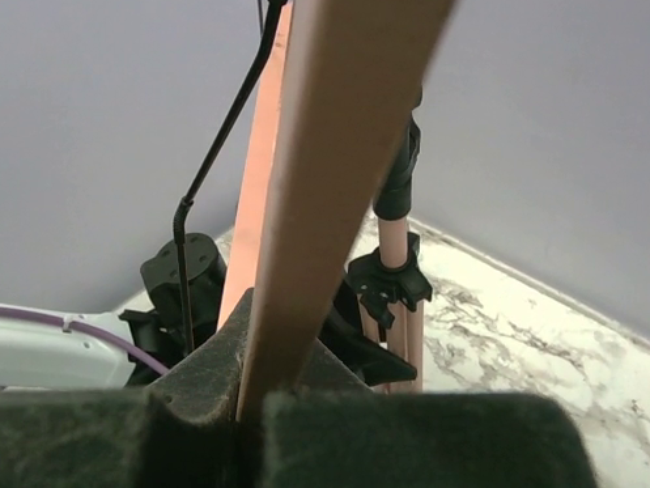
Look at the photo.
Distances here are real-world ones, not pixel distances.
The distance of the spot at <570, 257> from the spot at <515, 198> is about 10.5cm.
The distance of the spot at <624, 127> from the spot at <209, 335> is about 47.0cm.
The distance of the spot at <322, 249> from the spot at <247, 5> is about 86.0cm.
Of the spot at <624, 127> and the spot at <322, 249>, the lower depth value goes to the spot at <322, 249>.
Measured from the camera, the spot at <209, 335> is 46.4cm away.
In camera coordinates, the spot at <570, 257> has a depth of 69.7cm.
